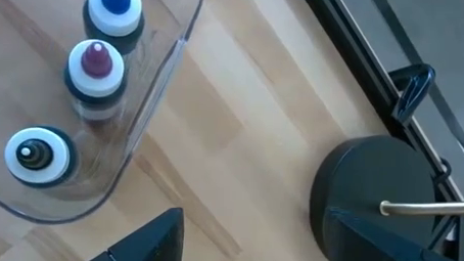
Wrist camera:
Prompt: To centre the blue-tipped bottle @ (112, 10), which direction would be counterproductive to pan, left or right?
Response: Right.

Prompt: If the gripper's shell got scuffed by the blue-tipped bottle @ (112, 10), which side, right or left in the camera's view, would the scuff least likely be on?
Response: Right.

Prompt: If a rail moved the gripper sideways until it reached the dark bottle @ (94, 72), would it carry the gripper left or right in the camera image?
Response: Left.

Prompt: Suppose the dark bottle @ (94, 72) was the goal and the gripper had been traveling to the right as the camera sees it. Has it stopped short or overshot?
Response: Overshot.

